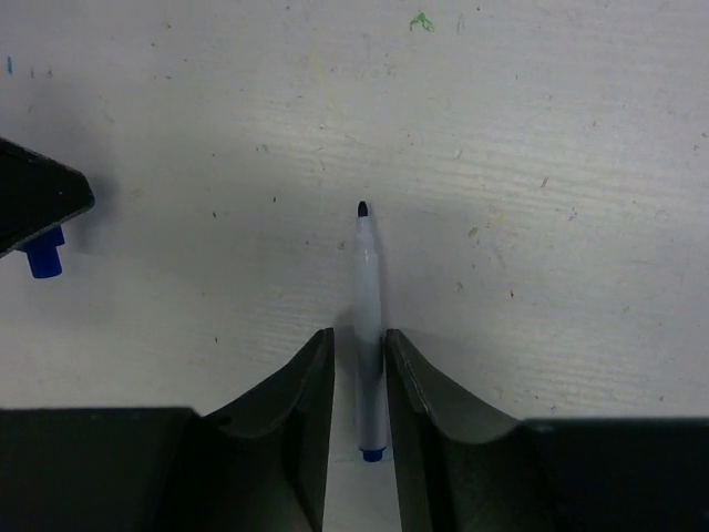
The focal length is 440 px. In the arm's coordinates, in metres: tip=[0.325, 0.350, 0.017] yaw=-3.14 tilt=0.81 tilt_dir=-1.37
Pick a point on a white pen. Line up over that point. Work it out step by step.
White pen: at (370, 387)
Where the gripper would land: (359, 324)
Offset right in the picture ≈ 0.003 m
Offset up in the picture ≈ -0.021 m
Picture right, in the arm's axes = (cos(yaw), sin(yaw)) = (cos(-3.14), sin(-3.14)) = (-1.000, -0.002)
Picture up, in the arm's axes = (-sin(yaw), cos(yaw)) = (0.002, -1.000)
Move = offset right × picture right + offset up × picture up = 0.003 × (-1.000, -0.002) + (-0.021) × (0.002, -1.000) = (-0.003, 0.021) m
Goal = tip + move = (0.325, 0.350) + (-0.003, 0.021) = (0.322, 0.371) m
Distance to move = √((-0.003)² + 0.021²) = 0.021 m
Lined up before moving (within 0.02 m)? 0.021 ≥ 0.02, so no
